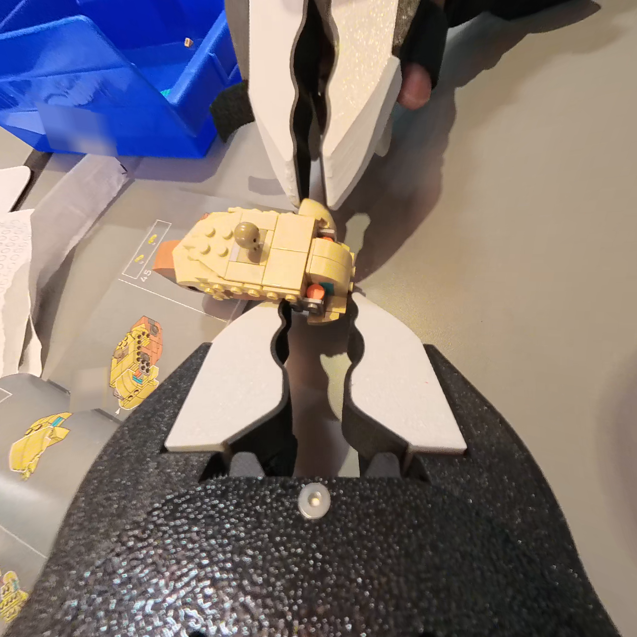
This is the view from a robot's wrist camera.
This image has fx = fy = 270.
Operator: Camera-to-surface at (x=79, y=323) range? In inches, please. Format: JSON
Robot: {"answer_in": 8.5}
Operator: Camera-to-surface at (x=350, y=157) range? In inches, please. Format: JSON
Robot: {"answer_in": 4.4}
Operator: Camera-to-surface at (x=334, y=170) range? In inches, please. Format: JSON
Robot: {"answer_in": 4.5}
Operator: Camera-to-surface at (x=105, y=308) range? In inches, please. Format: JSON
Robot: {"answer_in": 8.3}
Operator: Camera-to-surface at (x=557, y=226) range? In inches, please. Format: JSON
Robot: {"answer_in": 5.9}
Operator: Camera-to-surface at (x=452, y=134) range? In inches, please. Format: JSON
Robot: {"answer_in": 7.4}
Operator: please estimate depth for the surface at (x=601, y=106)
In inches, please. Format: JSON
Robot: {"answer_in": 6.6}
